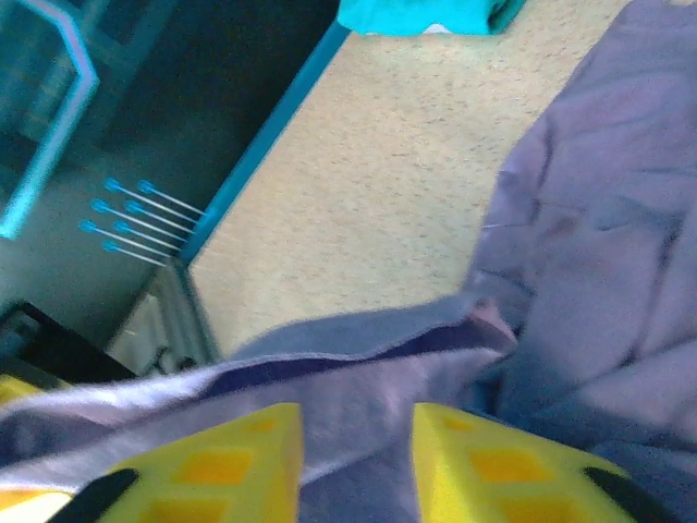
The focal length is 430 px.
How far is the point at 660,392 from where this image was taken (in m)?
0.189

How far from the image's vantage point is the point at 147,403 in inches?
5.20

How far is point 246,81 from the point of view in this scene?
589mm

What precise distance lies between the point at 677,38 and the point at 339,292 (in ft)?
0.987

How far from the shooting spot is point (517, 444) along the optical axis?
71mm

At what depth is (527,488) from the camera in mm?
59

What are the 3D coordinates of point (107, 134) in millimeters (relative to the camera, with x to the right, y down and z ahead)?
(-315, -170, 548)

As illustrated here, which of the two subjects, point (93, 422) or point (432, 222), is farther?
point (432, 222)

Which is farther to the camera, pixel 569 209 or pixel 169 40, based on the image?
pixel 169 40

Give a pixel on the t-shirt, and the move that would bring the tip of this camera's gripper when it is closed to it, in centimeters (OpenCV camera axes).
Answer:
[610, 274], offset (12.9, -3.1, 11.8)

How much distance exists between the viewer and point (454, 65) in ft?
1.291

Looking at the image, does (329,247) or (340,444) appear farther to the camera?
(329,247)

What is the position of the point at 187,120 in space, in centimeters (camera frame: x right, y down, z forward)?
(-22.3, -20.0, 58.3)

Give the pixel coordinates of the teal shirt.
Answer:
(418, 13)

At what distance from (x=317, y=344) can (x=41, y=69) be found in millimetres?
539

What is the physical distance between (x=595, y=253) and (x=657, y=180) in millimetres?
52

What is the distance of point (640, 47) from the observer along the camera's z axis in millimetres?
272

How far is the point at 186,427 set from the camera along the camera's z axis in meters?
0.131

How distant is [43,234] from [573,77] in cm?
64.9
